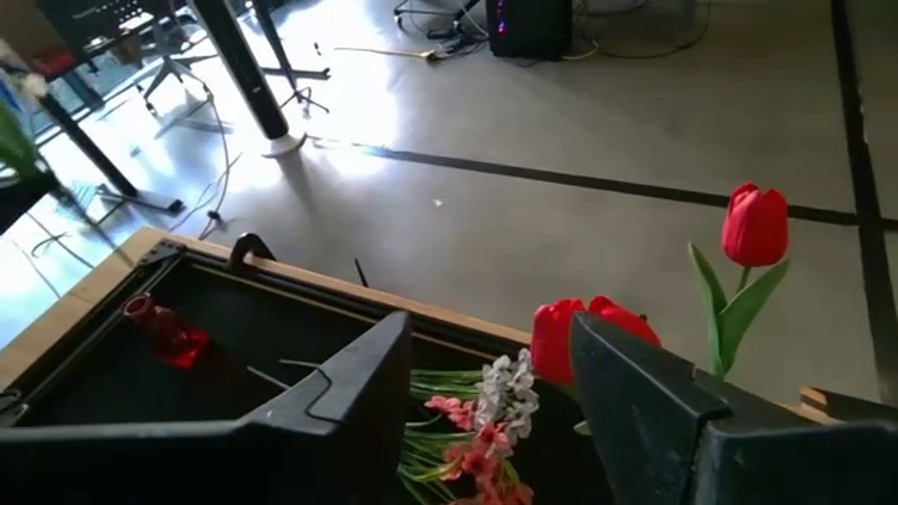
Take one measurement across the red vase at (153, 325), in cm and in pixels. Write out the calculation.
Actual size ≈ 11.2 cm
Opposite edges: (125, 306), (198, 356)
Apparent size = √((198 - 125)² + (356 - 306)²) = 88 px
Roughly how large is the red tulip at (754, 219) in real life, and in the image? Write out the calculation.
Actual size ≈ 4.5 cm
Opposite edges: (754, 185), (754, 265)
Apparent size = 265 - 185 = 80 px
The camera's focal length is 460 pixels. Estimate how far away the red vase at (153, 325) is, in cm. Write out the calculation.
Distance = focal length × actual size / apparent size = 460 × 11.2 / 88 = 58.5 cm
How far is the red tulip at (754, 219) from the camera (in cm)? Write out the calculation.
Distance = focal length × actual size / apparent size = 460 × 4.5 / 80 = 25.9 cm
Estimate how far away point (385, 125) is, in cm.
262.1
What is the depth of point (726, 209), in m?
1.80
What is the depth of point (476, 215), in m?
2.01
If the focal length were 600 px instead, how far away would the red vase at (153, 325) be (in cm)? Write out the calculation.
Distance = focal length × actual size / apparent size = 600 × 11.2 / 88 = 76.4 cm
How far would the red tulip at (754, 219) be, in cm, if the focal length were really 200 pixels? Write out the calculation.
Distance = focal length × actual size / apparent size = 200 × 4.5 / 80 = 11.2 cm
